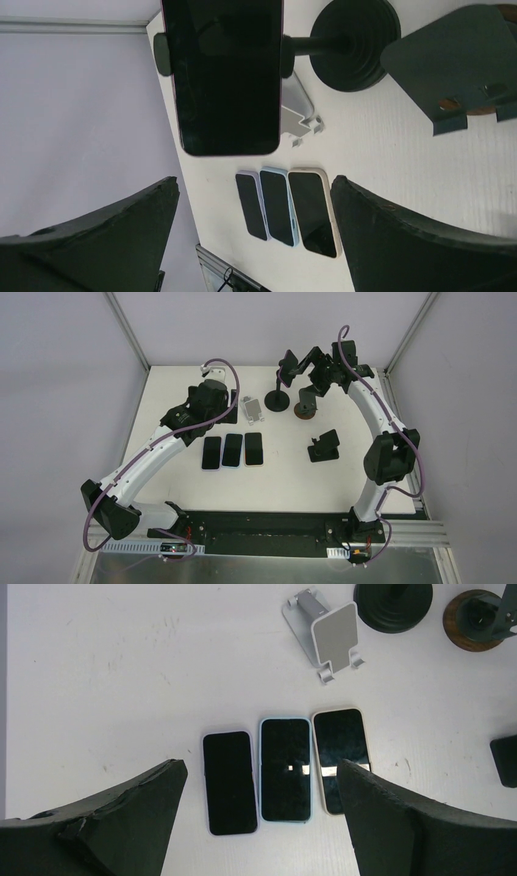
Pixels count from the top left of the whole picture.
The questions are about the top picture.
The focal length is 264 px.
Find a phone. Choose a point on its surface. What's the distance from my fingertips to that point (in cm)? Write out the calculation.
Where the fingertips would meet: pixel (257, 179), depth ≈ 14.9 cm
Phone: pixel (222, 73), depth ≈ 16.8 cm
Ahead = object depth - fingertip depth = 16.8 - 14.9 = 1.9 cm
Right of the fingertips ≈ -2.2 cm
Down from the fingertips ≈ -6.6 cm
Straight-line distance = sqrt(ahead^2 + right^2 + down^2) = sqrt(1.9^2 + (-2.2)^2 + (-6.6)^2) = 7.2 cm
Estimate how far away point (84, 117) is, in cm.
67.3
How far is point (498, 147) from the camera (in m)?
0.24
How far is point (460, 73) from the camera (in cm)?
17.8
